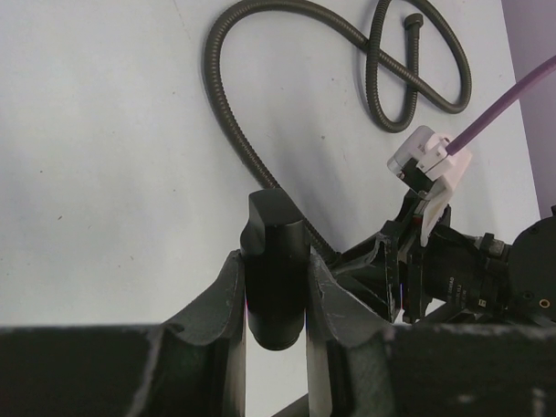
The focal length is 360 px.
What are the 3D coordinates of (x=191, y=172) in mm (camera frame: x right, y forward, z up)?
(-72, 299, 30)

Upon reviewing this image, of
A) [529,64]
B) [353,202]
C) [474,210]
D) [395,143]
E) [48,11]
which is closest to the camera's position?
[48,11]

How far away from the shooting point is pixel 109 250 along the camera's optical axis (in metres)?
0.260

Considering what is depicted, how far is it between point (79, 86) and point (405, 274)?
0.927 feet

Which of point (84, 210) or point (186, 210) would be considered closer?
point (84, 210)

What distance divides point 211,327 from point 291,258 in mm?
44

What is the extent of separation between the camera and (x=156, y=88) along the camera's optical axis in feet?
0.947

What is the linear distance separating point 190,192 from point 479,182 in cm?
48.2

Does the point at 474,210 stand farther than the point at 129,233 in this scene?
Yes

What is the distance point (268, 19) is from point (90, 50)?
6.89 inches

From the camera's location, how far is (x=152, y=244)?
0.909ft

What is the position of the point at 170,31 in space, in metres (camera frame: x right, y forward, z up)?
(-0.090, 0.298, 0.148)

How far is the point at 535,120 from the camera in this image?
71.3 centimetres

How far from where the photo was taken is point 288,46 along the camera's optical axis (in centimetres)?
36.9

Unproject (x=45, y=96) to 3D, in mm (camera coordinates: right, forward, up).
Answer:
(-159, 245, 77)

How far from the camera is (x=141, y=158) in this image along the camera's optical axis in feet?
0.912

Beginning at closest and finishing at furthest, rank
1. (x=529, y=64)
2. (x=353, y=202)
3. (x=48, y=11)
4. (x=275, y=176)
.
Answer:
(x=48, y=11) → (x=275, y=176) → (x=353, y=202) → (x=529, y=64)

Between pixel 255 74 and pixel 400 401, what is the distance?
343 millimetres

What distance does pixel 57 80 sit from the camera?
0.250 meters

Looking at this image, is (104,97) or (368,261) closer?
(104,97)

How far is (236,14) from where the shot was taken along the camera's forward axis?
1.055 feet

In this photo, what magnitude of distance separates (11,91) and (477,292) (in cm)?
35.1

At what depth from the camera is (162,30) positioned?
295 millimetres
